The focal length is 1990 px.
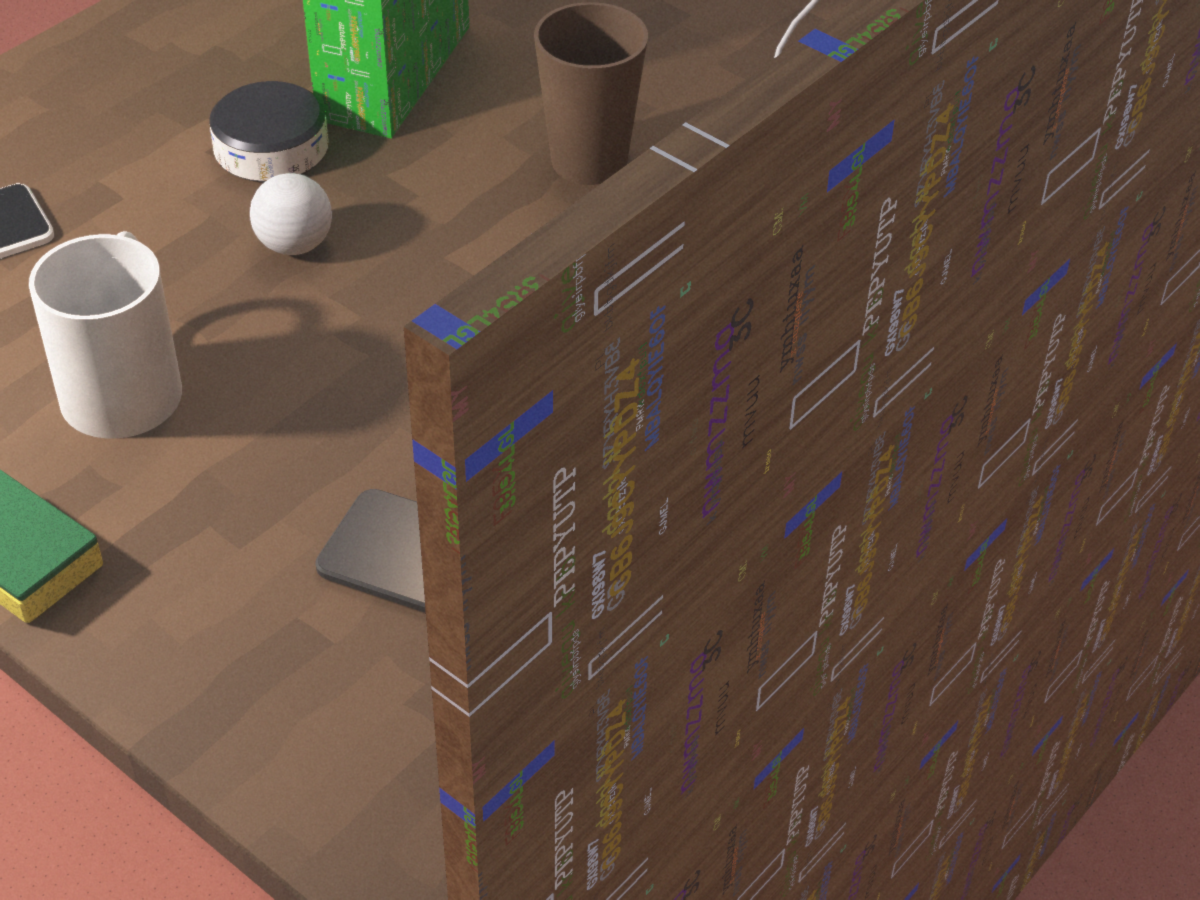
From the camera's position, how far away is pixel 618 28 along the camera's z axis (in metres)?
1.439

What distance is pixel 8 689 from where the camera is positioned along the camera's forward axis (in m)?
2.002

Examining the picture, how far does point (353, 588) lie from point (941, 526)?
351 mm

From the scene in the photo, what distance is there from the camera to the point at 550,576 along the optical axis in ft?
2.493

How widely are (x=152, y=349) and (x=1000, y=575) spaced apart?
21.76 inches

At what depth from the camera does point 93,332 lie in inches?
47.88

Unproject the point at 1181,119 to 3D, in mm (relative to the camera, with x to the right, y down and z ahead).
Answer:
(318, -181, 1091)

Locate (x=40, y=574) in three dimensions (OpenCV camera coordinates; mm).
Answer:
(-328, 73, 1168)

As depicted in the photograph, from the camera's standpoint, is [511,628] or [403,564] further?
[403,564]

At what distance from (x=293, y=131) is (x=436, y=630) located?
0.787 m

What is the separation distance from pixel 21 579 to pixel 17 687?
89.0 cm

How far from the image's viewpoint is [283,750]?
1.117 meters

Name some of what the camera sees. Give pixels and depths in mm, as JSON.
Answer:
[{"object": "mug", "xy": [111, 351], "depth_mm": 1230}, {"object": "ball", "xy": [290, 214], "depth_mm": 1369}]

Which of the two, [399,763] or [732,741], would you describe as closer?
[732,741]

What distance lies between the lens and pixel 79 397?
126.0 centimetres

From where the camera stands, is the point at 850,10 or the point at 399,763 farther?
the point at 399,763

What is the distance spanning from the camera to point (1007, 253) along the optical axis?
3.213 feet

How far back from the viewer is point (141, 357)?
1.246 metres
